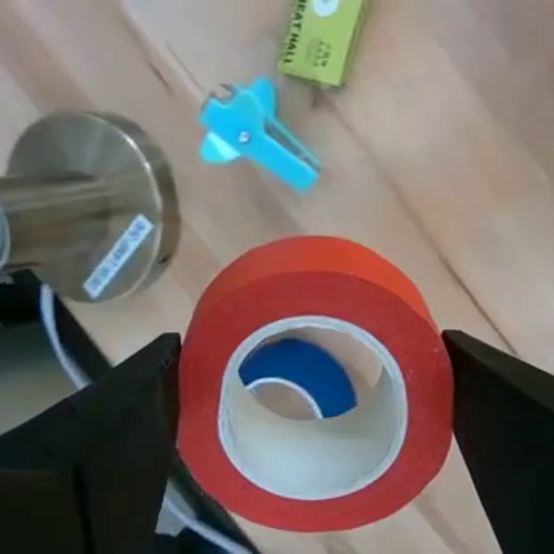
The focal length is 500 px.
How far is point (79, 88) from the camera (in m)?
0.250
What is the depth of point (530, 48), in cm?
18.1
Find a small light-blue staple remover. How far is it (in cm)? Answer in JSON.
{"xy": [259, 130], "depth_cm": 19.0}
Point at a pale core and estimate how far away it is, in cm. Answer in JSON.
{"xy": [316, 454], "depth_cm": 11.6}
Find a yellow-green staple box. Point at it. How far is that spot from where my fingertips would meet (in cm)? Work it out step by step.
Where the fingertips would meet: pixel (323, 360), depth ≈ 10.9 cm
Yellow-green staple box: pixel (322, 36), depth ≈ 19.1 cm
Forward = object depth - fingertip depth = 19.1 - 10.9 = 8.2 cm
Right of the fingertips ≈ 0.8 cm
Down from the fingertips ≈ -11.0 cm
Distance = √(forward² + right² + down²) = √(8.2² + 0.8² + (-11.0)²) = 13.7 cm
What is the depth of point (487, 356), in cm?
9.1
